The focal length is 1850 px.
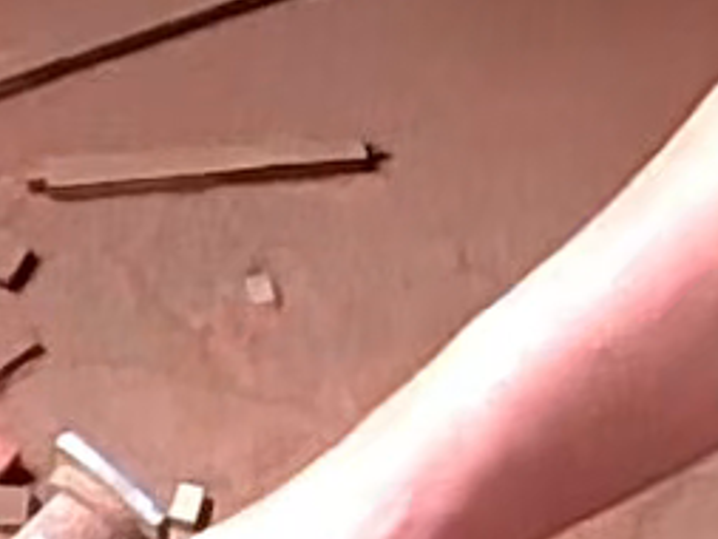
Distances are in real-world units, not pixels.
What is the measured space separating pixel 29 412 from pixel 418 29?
0.54m

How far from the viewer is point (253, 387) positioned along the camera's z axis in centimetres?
145.9

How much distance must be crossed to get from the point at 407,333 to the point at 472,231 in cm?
11.7

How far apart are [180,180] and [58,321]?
16.7cm

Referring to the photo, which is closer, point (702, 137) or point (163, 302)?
point (702, 137)

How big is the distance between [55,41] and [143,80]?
110 millimetres

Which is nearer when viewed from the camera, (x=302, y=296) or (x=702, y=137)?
(x=702, y=137)

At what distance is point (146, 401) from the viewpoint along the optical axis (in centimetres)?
144.2

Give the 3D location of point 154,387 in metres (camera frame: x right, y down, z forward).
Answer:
(-0.161, 0.093, 1.452)

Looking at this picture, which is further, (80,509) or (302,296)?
(302,296)

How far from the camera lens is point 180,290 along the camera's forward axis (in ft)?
4.90

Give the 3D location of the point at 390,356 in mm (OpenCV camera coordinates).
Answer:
(24, 68, 1482)

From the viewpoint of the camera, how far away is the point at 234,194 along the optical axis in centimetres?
154.5

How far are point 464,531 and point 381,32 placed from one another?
4.298 feet

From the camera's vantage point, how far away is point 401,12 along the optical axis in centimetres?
171.1

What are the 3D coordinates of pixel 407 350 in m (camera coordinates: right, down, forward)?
(0.038, 0.064, 1.491)

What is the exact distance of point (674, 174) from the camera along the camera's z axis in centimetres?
44.6

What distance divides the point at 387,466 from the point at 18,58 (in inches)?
47.14

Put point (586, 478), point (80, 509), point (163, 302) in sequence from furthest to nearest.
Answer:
point (163, 302) → point (80, 509) → point (586, 478)

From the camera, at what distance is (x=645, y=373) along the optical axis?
43.8 cm

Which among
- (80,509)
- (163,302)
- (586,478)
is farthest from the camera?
(163,302)

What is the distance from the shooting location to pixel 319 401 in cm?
145.8

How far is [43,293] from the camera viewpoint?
147.9 centimetres
